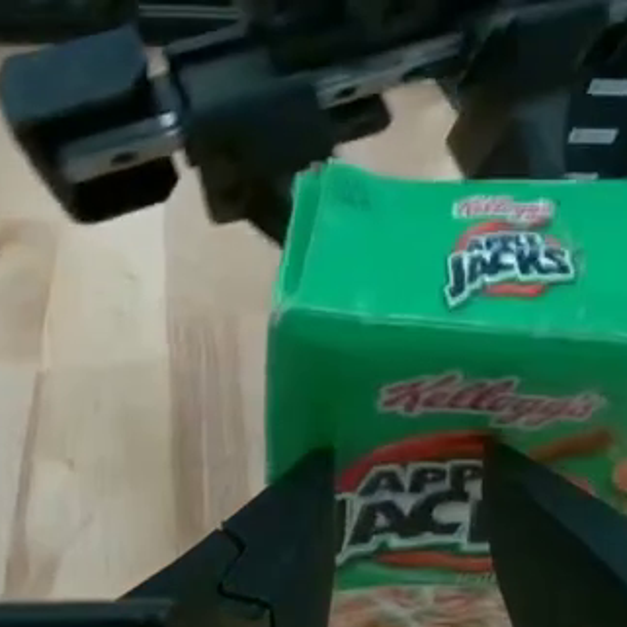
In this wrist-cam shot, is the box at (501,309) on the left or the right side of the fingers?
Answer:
right
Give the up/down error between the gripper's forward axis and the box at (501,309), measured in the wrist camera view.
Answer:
3.1 centimetres up
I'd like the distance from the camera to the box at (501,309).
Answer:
approximately 9.1 centimetres
